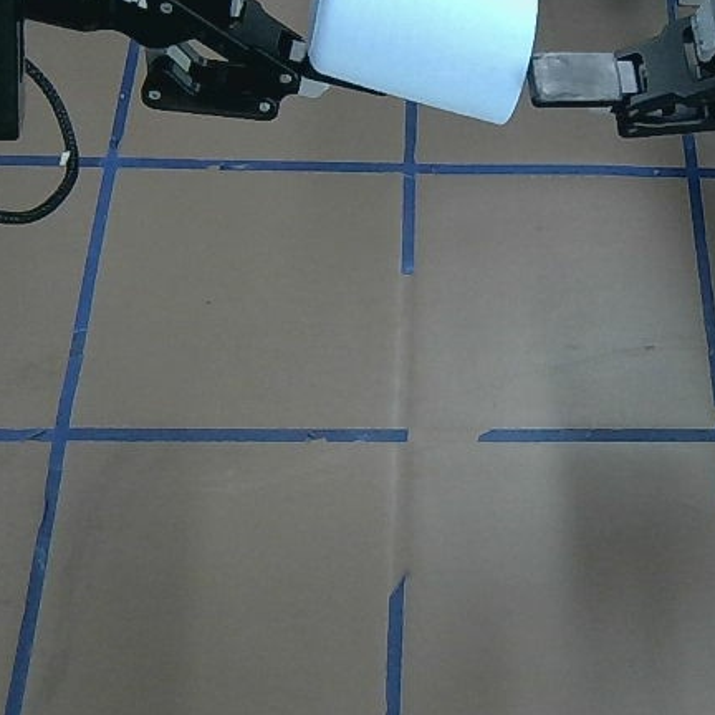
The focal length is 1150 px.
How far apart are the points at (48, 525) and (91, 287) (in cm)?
19.2
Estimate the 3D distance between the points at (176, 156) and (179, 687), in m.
0.43
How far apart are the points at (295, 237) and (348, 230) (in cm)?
4.3
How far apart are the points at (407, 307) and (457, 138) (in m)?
0.17
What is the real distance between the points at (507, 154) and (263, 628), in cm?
43.0
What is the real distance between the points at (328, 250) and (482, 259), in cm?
12.4
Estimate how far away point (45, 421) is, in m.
0.84
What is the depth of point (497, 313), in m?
0.91
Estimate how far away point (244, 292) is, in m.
0.91
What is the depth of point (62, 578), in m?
0.79
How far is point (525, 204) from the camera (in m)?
0.95
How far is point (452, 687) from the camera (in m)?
0.77
